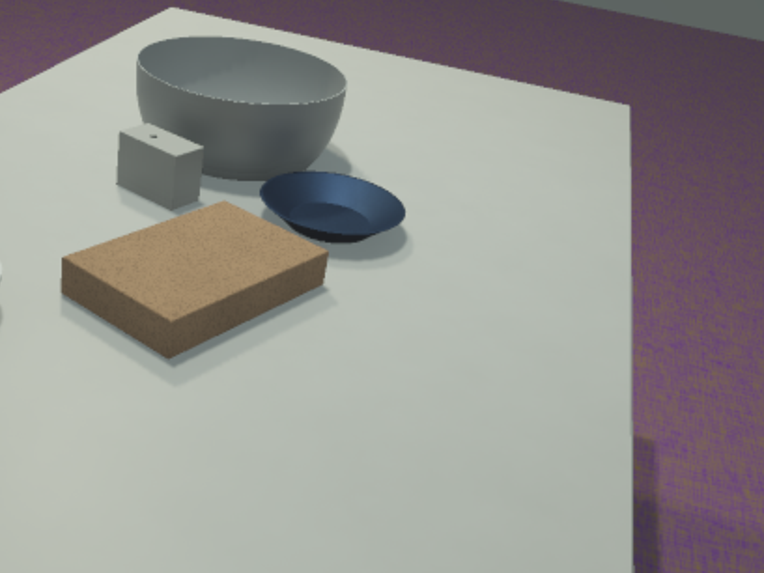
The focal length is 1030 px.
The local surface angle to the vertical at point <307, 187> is 53 degrees.
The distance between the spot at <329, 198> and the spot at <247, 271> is 23.7 centimeters.
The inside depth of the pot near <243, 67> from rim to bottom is 9.0 centimeters.
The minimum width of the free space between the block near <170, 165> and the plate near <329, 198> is 5.8 centimeters.
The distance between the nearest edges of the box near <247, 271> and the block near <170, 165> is 5.9 centimeters.
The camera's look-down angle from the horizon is 28 degrees.
